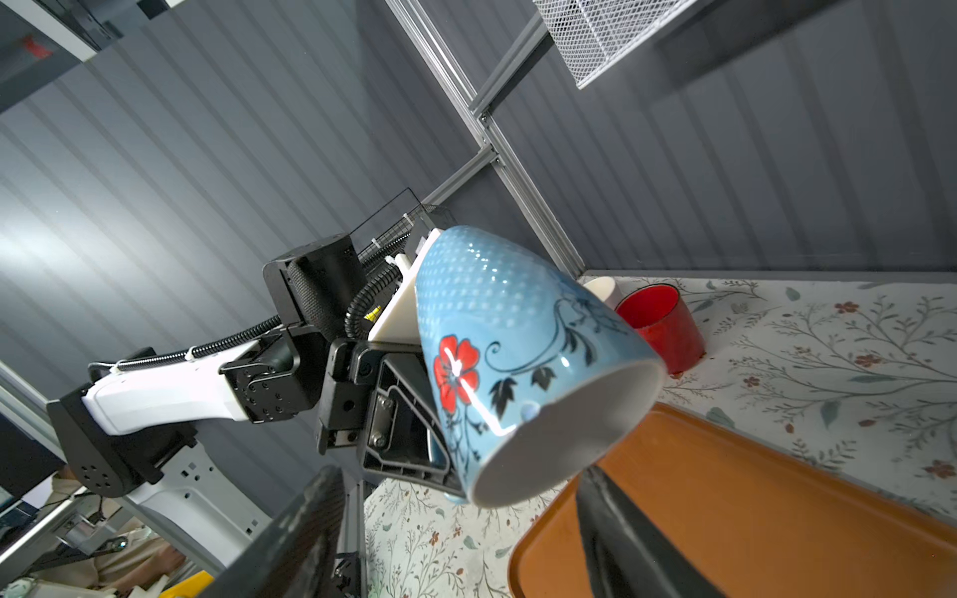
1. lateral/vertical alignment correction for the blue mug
Right by 2.5cm; up by 2.4cm.
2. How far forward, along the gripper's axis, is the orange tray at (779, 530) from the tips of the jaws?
Roughly 9.5cm.
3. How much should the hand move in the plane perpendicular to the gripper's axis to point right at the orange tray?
Right by 25.9cm; down by 19.5cm.
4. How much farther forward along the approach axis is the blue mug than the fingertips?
Roughly 1.3cm.
